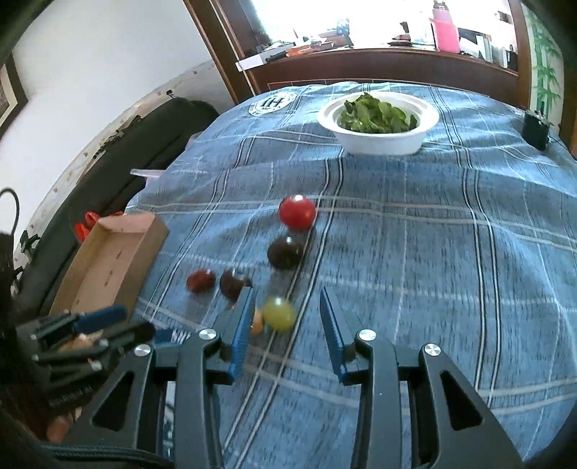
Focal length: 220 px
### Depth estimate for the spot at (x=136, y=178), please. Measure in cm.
Estimated at 93.3 centimeters.

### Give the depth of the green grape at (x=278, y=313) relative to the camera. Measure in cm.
Roughly 14.9 centimeters from the viewpoint.

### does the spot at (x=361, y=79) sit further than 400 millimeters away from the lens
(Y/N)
Y

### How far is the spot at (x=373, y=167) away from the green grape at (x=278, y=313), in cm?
Close to 17.7 centimeters.

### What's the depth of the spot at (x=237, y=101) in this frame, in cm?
Estimated at 121.2 centimeters.

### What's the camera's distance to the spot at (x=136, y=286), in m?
Somewhere near 0.226 meters.

